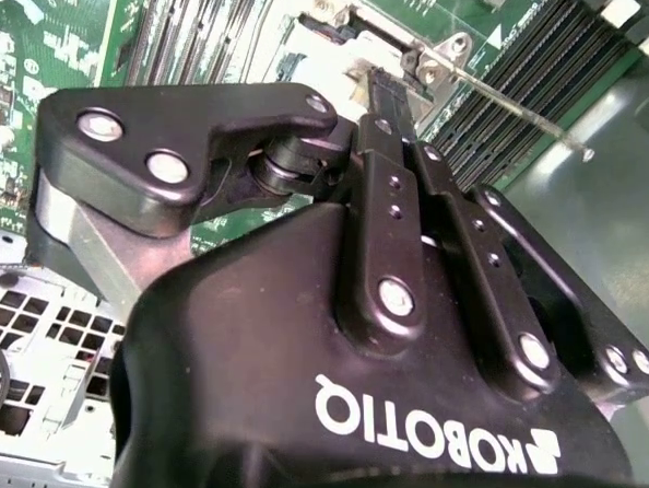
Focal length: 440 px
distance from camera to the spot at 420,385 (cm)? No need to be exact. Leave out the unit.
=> 6
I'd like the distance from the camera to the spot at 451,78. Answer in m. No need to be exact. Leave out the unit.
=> 0.16
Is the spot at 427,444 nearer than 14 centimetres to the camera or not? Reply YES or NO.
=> YES
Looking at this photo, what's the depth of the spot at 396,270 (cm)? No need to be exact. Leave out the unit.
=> 7
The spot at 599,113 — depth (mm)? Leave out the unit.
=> 173
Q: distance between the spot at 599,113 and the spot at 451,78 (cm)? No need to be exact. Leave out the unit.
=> 6
